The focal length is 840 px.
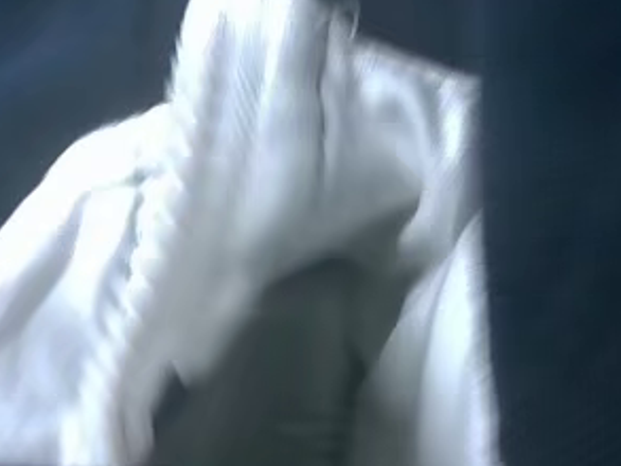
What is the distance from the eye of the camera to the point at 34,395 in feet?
0.28

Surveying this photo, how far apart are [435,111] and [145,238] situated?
0.108 ft

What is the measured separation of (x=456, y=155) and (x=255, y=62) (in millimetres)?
24

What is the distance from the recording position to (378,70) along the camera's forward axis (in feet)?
0.29

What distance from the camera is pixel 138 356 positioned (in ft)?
0.28

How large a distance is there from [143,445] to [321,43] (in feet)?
0.15

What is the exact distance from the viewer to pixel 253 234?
0.09 meters

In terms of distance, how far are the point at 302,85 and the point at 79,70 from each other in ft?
0.12

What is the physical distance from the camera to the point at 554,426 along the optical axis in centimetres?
6.9

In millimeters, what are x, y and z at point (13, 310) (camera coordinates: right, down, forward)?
(-31, 8, 93)

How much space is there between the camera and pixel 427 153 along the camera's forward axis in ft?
0.28

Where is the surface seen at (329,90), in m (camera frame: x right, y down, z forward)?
(0.002, -0.015, 0.090)

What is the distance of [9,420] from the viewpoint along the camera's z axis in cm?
8.6

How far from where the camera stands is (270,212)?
0.09m

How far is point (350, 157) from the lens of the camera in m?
0.09

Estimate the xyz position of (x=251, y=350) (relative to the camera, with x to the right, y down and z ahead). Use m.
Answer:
(-0.005, 0.011, 0.076)
